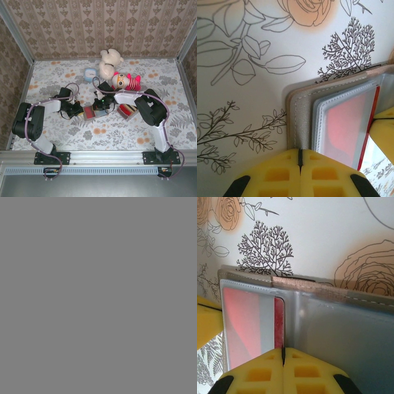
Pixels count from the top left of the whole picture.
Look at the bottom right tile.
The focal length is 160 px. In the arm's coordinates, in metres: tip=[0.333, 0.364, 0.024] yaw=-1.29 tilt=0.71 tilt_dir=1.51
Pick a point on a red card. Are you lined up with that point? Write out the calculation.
Red card: at (279, 320)
Going straight down, the gripper lands at: (292, 349)
Error right in the image ~ -0.003 m
Error up in the image ~ 0.022 m
Image right, in the arm's axes = (cos(yaw), sin(yaw)) = (cos(-1.29), sin(-1.29)) = (0.277, -0.961)
Image up, in the arm's axes = (-sin(yaw), cos(yaw)) = (0.961, 0.277)
Move = error right * image right + error up * image up = -0.003 * (0.277, -0.961) + 0.022 * (0.961, 0.277) = (0.020, 0.009) m
New position = tip + move = (0.333, 0.364) + (0.020, 0.009) = (0.353, 0.373) m
Length of the move = sqrt(0.020**2 + 0.009**2) = 0.022 m
Lined up (within 0.02 m)? 0.022 >= 0.02, so no
